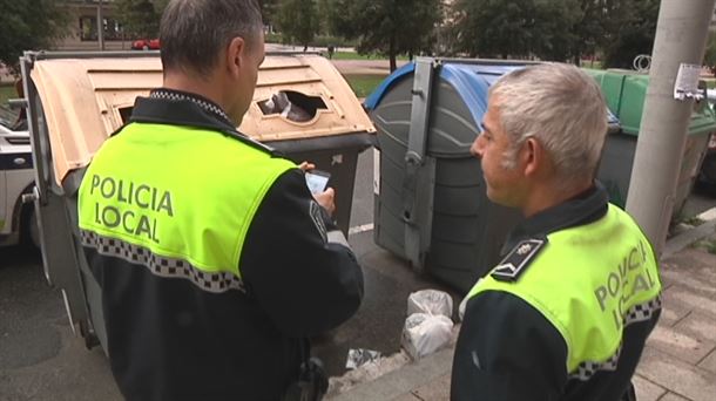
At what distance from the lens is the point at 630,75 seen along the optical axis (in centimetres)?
512

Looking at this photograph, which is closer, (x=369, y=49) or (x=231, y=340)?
(x=231, y=340)

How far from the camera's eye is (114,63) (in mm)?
3285

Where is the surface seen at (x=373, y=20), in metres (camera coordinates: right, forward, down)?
(0.53, 20.50, -6.01)

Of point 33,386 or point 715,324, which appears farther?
point 715,324

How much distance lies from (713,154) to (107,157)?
841cm

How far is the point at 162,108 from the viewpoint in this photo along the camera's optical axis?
4.50 feet

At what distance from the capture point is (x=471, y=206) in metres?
4.03

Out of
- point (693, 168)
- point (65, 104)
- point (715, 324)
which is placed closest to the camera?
point (65, 104)

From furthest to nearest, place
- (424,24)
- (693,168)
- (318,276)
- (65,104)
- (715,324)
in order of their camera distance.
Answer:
1. (424,24)
2. (693,168)
3. (715,324)
4. (65,104)
5. (318,276)

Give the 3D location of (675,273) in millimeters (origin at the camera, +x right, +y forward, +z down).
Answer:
(2559, 4957, 591)

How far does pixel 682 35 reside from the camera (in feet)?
9.89

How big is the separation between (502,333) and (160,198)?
2.44 feet

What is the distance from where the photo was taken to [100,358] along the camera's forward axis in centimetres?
365

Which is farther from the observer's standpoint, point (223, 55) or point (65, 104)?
point (65, 104)

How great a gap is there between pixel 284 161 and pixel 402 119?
3291mm

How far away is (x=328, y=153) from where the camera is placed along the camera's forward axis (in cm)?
357

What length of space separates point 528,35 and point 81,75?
2069cm

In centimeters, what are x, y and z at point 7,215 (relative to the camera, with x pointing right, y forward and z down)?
(-266, 468, 11)

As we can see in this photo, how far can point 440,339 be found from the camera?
3555mm

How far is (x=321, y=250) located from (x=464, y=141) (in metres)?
2.82

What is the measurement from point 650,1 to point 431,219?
26254mm

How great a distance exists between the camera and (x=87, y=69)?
10.4 ft
